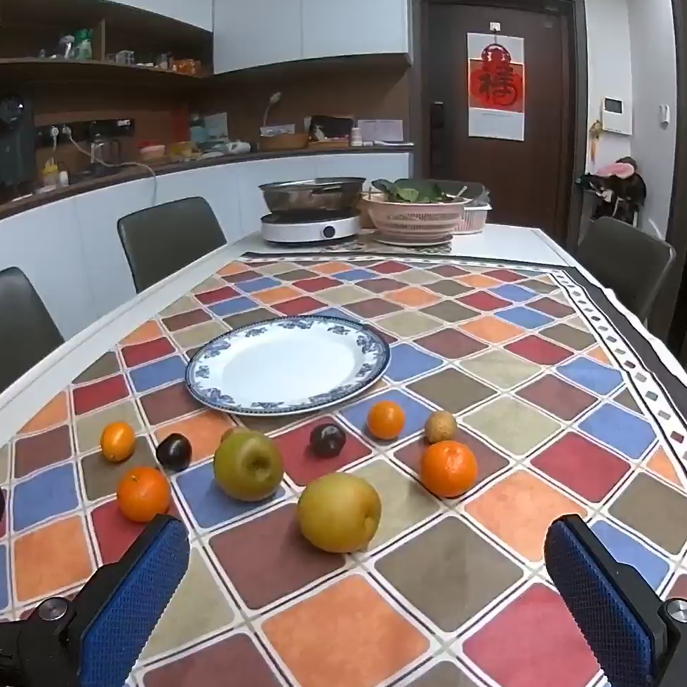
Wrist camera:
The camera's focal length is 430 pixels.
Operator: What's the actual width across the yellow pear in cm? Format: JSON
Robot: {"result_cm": 4.8}
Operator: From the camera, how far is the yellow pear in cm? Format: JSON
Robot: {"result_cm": 23.3}
